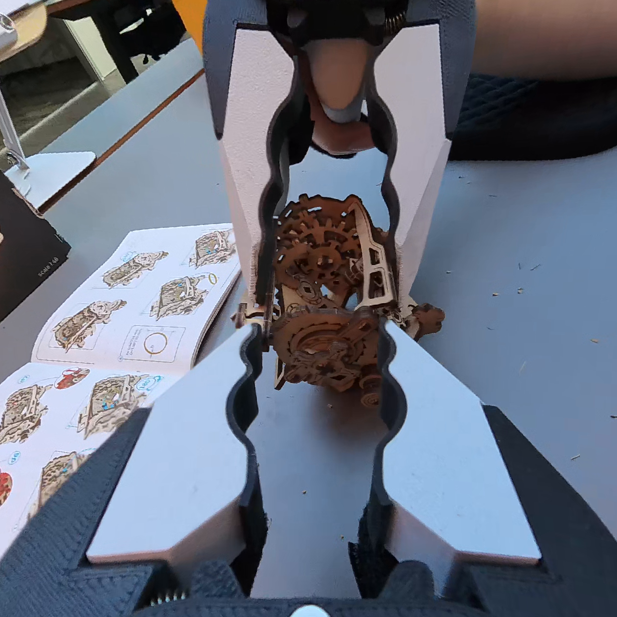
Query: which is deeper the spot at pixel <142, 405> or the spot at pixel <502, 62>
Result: The spot at pixel <502, 62>
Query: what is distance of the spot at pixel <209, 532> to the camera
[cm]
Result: 6 centimeters
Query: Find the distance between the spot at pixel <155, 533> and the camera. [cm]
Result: 6 centimeters
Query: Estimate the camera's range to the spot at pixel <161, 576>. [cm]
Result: 6 centimeters
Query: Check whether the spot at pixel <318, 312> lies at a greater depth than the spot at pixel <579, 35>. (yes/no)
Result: No
